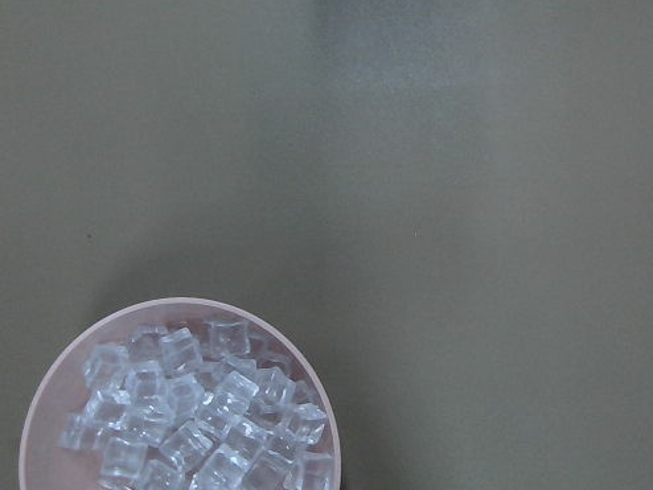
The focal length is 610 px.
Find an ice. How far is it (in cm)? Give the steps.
Position in the image: (187, 445)
Edges: (171, 462), (202, 432)
Apparent size = sqrt((202 - 171)**2 + (462 - 432)**2) = 43 px
Real size ~ 2.9 cm
Distance = focal length * real size / apparent size = 610 * 2.9 / 43 = 41.1 cm
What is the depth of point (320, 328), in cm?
46.8
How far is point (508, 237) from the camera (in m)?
0.465
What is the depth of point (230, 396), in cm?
39.6
